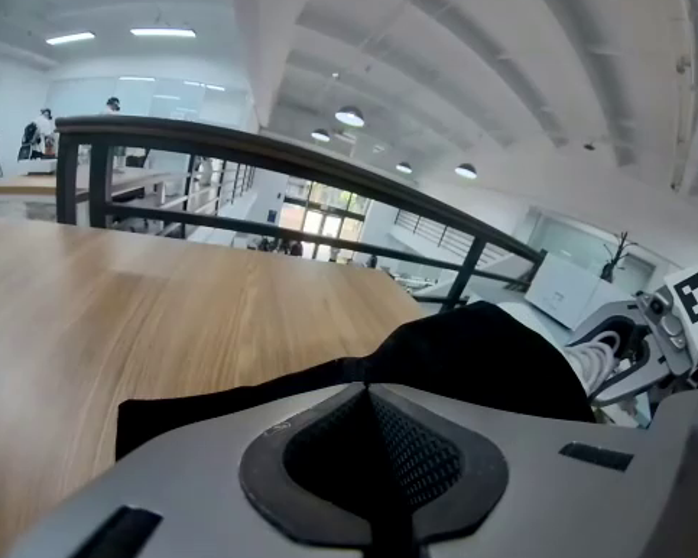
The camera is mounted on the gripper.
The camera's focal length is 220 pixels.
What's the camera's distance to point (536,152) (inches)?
141.1 in.

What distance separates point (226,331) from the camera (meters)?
0.244 m.

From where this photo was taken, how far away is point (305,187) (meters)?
6.340 m.

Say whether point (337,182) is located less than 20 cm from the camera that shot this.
No.

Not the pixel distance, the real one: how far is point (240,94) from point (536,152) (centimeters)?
663.3 cm.

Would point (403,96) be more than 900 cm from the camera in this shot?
No.

